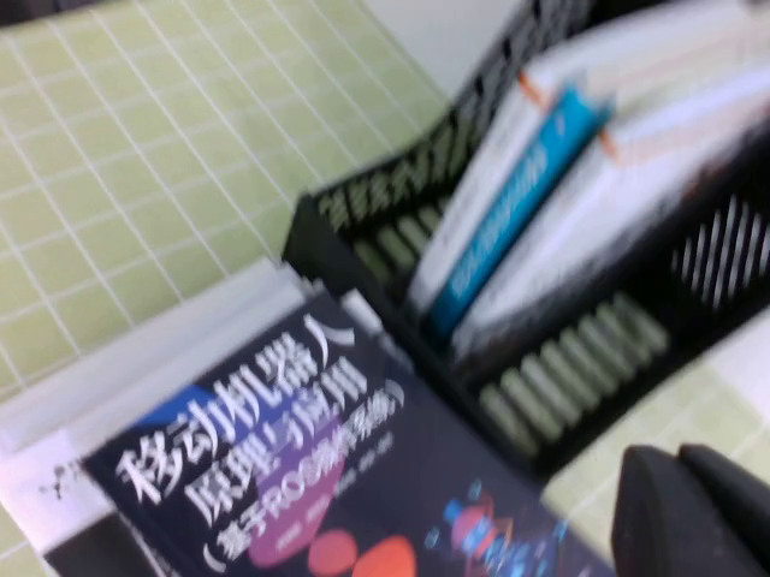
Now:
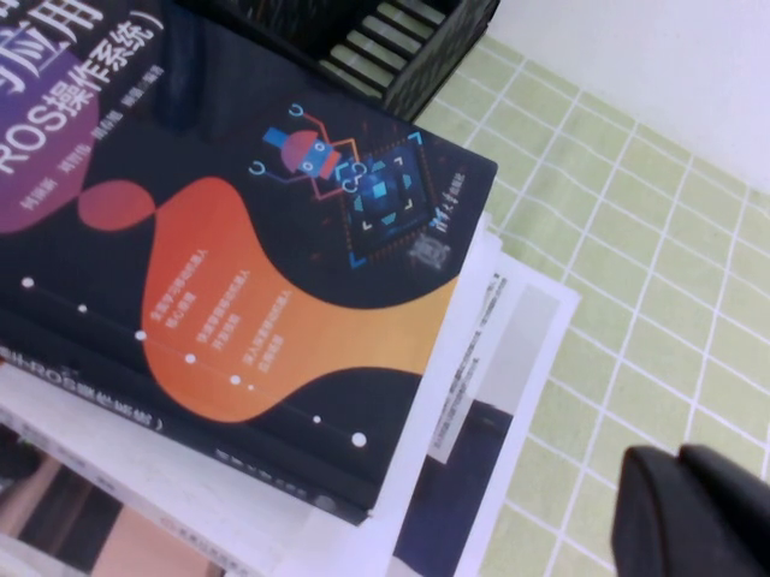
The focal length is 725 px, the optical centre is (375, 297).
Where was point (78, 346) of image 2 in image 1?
out of view
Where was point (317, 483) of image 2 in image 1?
out of view
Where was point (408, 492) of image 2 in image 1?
out of view
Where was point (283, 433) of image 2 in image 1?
out of view
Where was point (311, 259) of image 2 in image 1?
out of view
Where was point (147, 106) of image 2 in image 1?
[373, 469]
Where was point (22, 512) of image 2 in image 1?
out of view
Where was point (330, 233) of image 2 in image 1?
out of view
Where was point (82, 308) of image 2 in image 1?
out of view
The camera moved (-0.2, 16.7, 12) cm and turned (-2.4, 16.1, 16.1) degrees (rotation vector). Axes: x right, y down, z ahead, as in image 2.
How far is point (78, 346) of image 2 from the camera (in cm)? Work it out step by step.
Same point in image 1: out of view, so can't triangulate
Depth ~ 21.9 cm
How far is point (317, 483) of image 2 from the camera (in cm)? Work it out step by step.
Same point in image 1: out of view, so can't triangulate
Depth ~ 21.9 cm
